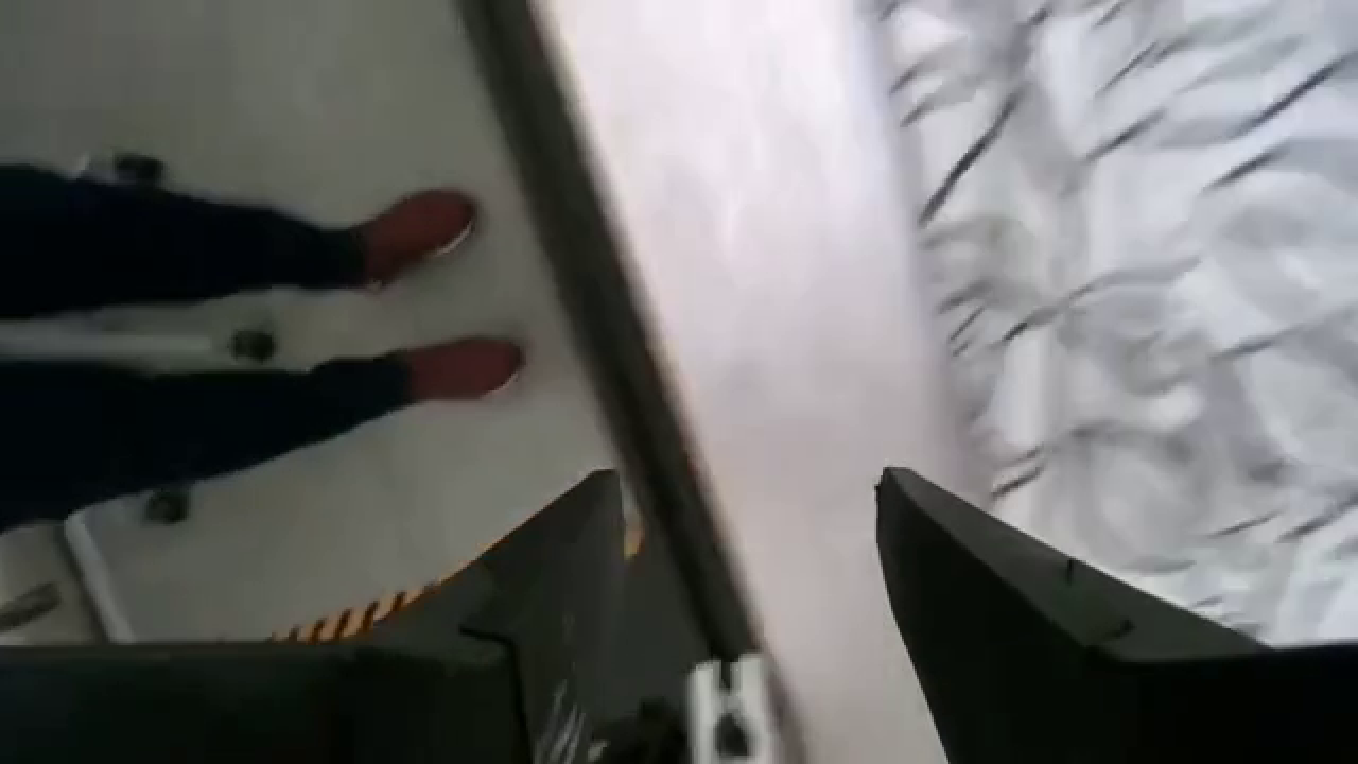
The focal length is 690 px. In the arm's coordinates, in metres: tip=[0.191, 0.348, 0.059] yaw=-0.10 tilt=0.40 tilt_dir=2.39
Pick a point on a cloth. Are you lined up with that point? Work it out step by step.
Cloth: at (1129, 126)
Going straight down, the gripper lands at: (799, 442)
Offset right in the image ≈ 0.064 m
Offset up in the image ≈ 0.067 m
Image right, in the arm's axes = (cos(yaw), sin(yaw)) = (cos(-0.10), sin(-0.10)) = (0.995, -0.100)
Image up, in the arm's axes = (-sin(yaw), cos(yaw)) = (0.100, 0.995)
Move = offset right × image right + offset up × image up = 0.064 × (0.995, -0.100) + 0.067 × (0.100, 0.995) = (0.070, 0.060) m
New position = tip + move = (0.191, 0.348) + (0.070, 0.060) = (0.261, 0.408) m
Length of the move = √(0.070² + 0.060²) = 0.092 m
Lined up (within 0.02 m)? 0.092 ≥ 0.02, so no
